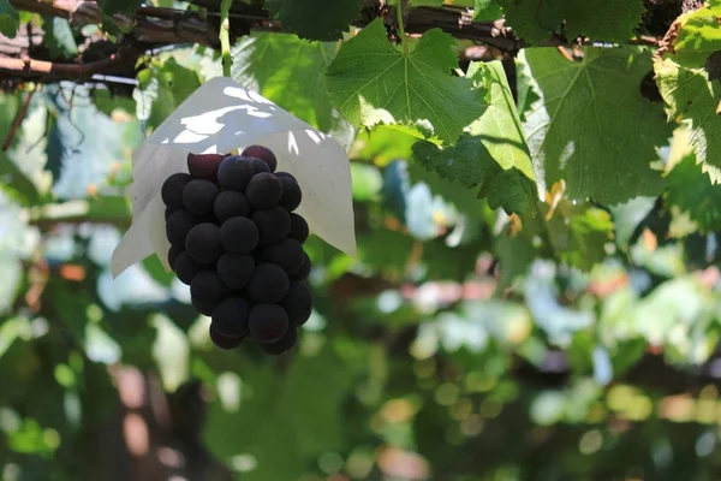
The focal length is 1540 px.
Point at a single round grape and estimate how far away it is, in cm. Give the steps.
Location: (298, 303)
Edge pixels: (297, 325), (298, 283)
Size in pixels = √((298 - 297)² + (325 - 283)²) = 42 px
Real size ≈ 2.8 cm
Depth = focal length · real size / size in pixels = 1540 · 2.8 / 42 = 102.7 cm
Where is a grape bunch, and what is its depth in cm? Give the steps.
Location: (240, 247)
Edge pixels: (214, 155), (272, 352)
Size in pixels = √((272 - 214)² + (352 - 155)²) = 205 px
Real size ≈ 13.4 cm
Depth = focal length · real size / size in pixels = 1540 · 13.4 / 205 = 100.7 cm
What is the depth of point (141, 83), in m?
1.31
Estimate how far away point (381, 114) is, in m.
1.09
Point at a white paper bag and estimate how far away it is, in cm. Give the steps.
Location: (228, 132)
Edge pixels: (132, 173), (346, 156)
Size in pixels = √((346 - 132)² + (173 - 156)²) = 215 px
Real size ≈ 14.8 cm
Depth = focal length · real size / size in pixels = 1540 · 14.8 / 215 = 106.0 cm
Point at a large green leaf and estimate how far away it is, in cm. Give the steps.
Location: (403, 83)
Edge pixels: (331, 65), (481, 102)
Size in pixels = √((481 - 331)² + (102 - 65)²) = 154 px
Real size ≈ 11.1 cm
Depth = focal length · real size / size in pixels = 1540 · 11.1 / 154 = 111.0 cm
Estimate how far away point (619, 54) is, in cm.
125.8
